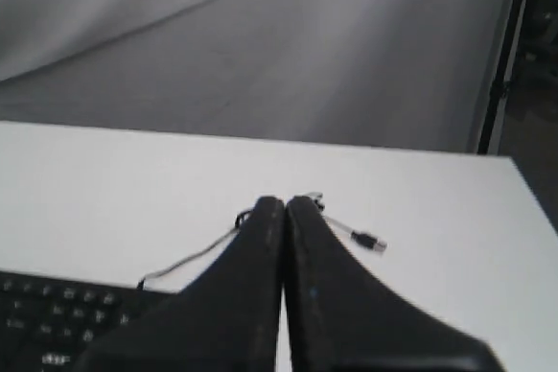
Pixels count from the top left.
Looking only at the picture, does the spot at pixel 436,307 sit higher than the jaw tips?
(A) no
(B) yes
(A)
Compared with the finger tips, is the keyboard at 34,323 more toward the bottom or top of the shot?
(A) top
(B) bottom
(B)
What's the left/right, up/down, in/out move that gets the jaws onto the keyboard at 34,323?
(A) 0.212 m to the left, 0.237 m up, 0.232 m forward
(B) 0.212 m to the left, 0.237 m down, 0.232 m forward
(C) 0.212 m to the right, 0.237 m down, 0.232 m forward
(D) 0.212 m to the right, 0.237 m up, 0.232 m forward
(B)
